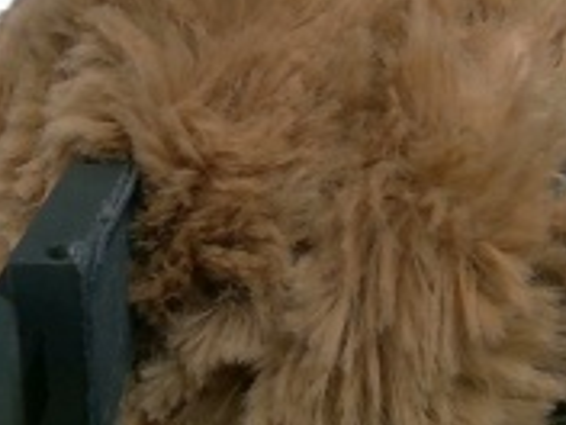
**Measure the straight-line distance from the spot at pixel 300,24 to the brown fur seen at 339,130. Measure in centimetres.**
1.5 cm

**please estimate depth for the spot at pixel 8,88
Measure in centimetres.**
9.8 cm

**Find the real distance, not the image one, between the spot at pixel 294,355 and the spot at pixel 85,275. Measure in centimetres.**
2.5 cm

